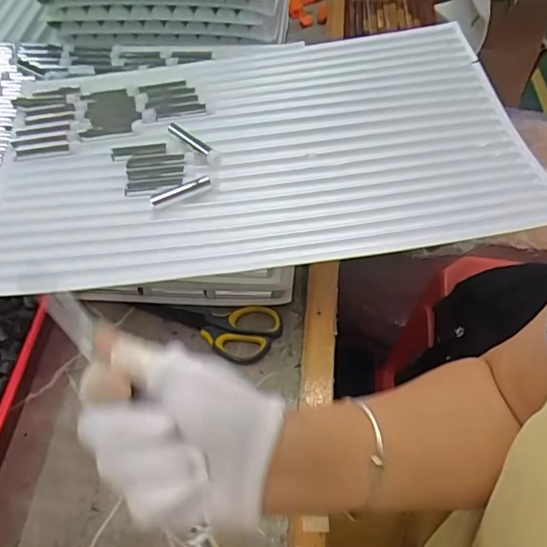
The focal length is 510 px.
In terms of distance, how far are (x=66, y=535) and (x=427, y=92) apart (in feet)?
1.74

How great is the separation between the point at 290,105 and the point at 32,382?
372 millimetres

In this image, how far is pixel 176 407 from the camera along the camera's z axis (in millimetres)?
247

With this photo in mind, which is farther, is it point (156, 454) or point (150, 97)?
point (150, 97)

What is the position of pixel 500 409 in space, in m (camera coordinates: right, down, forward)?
(0.142, 0.085, 0.313)

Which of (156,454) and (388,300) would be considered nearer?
(156,454)

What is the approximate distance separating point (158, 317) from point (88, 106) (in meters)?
0.24

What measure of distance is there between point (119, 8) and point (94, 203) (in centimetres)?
38.2

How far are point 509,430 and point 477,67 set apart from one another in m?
0.42

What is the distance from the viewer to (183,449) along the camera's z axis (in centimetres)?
24.5

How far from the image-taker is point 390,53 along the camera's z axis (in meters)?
0.59

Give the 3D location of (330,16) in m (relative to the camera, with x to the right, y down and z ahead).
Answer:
(0.104, -0.458, 0.953)

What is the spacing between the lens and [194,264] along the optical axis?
0.41 metres

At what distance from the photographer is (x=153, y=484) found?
0.24 meters

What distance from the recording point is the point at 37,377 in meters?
0.47

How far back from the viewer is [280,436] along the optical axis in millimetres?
245

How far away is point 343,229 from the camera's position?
43.7cm

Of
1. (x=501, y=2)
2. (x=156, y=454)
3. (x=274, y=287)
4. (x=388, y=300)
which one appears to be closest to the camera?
(x=156, y=454)

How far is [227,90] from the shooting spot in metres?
0.57

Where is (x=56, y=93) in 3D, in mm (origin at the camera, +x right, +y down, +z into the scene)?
(-236, -194, 582)

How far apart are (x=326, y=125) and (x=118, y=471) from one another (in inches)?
15.72

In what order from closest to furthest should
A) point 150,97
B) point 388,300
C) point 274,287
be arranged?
point 274,287 < point 150,97 < point 388,300
